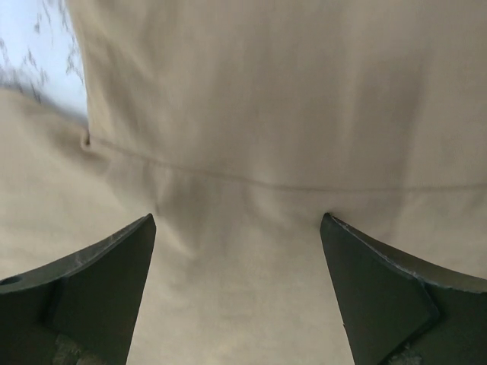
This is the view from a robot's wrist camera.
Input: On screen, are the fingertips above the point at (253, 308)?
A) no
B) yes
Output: B)
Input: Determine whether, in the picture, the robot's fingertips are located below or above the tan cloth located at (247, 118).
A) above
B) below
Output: B)
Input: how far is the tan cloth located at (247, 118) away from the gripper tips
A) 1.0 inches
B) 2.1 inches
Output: B)
